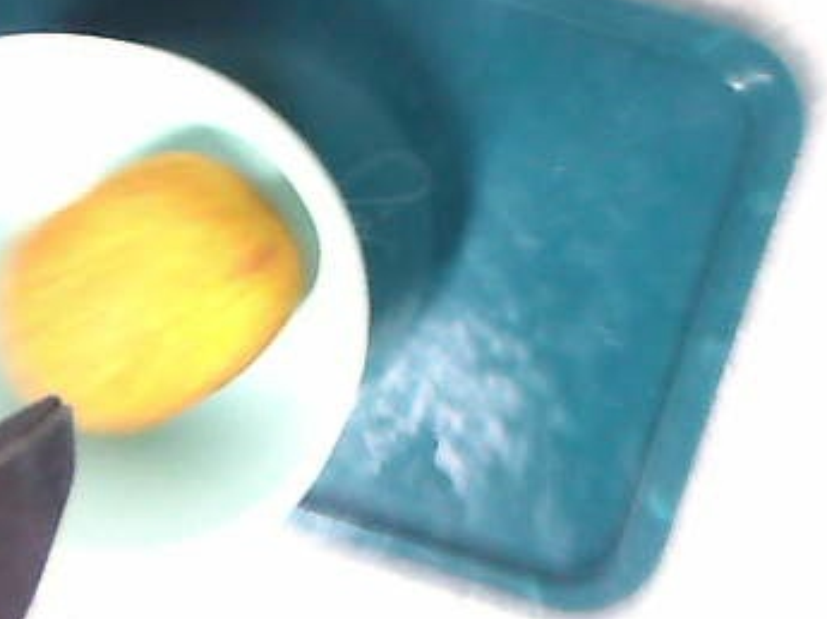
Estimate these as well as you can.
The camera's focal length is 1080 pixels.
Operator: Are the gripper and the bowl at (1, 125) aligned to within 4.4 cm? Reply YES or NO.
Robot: NO.
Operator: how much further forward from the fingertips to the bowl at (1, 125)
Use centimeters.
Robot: 13
